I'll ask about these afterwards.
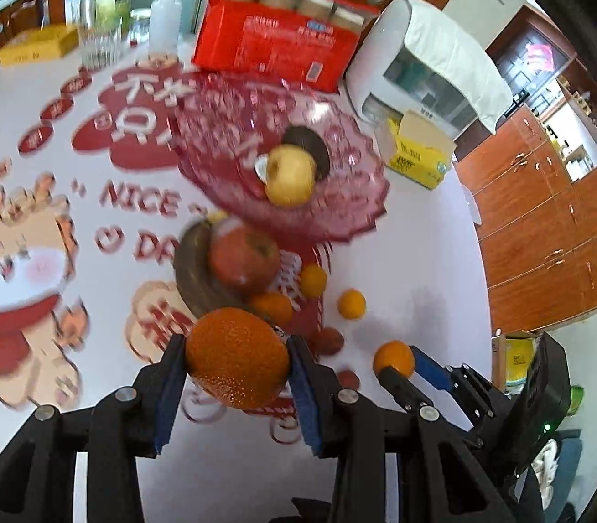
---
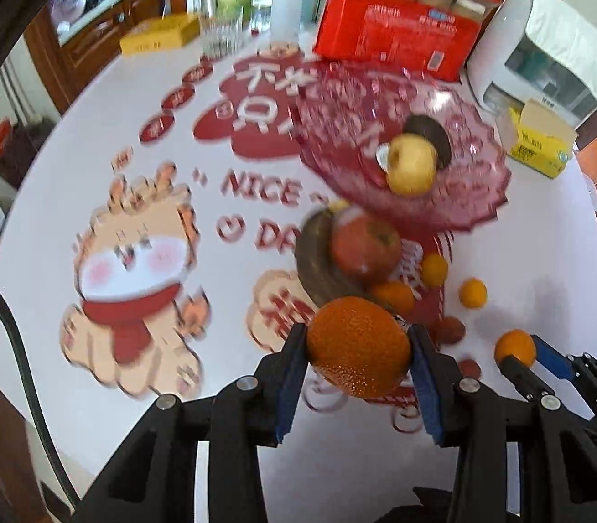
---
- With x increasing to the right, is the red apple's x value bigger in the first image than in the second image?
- No.
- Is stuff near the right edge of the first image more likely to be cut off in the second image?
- Yes.
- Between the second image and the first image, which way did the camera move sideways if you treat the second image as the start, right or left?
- Right.
